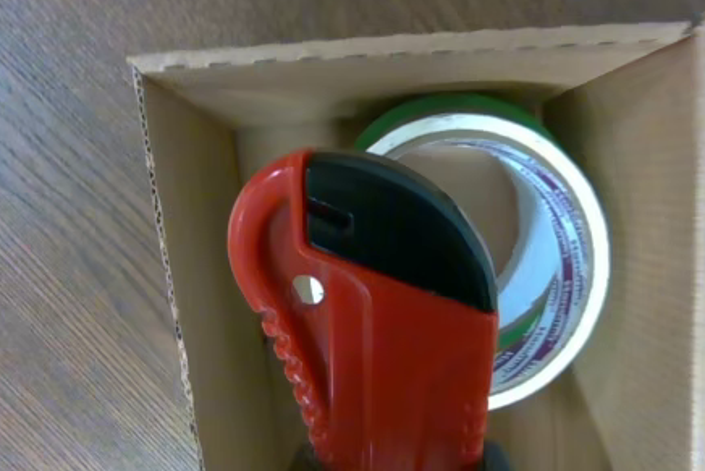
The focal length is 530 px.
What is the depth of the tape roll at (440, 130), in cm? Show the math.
Actual size: about 9.1 cm
Edges: (438, 95), (572, 359)
Apparent size = sqrt((572 - 438)^2 + (359 - 95)^2) = 296 px
Depth = focal length * actual size / apparent size = 530 * 9.1 / 296 = 16.3 cm
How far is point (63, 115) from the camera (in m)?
0.21
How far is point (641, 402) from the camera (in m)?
0.17
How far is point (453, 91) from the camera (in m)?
0.17
